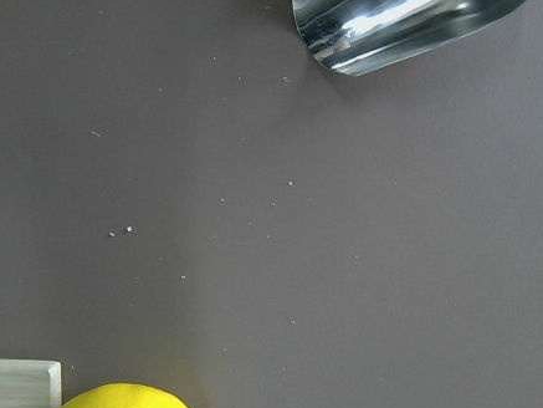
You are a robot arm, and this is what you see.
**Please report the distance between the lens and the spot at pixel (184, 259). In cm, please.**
Roughly 36 centimeters.

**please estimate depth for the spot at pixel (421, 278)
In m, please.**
Roughly 0.36 meters.

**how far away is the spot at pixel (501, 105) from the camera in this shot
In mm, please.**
Roughly 351 millimeters.

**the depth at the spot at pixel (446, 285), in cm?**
Roughly 36 centimeters.

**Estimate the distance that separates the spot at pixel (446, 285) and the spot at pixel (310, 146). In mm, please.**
Roughly 124 millimeters.

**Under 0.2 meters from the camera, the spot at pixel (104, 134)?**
No.

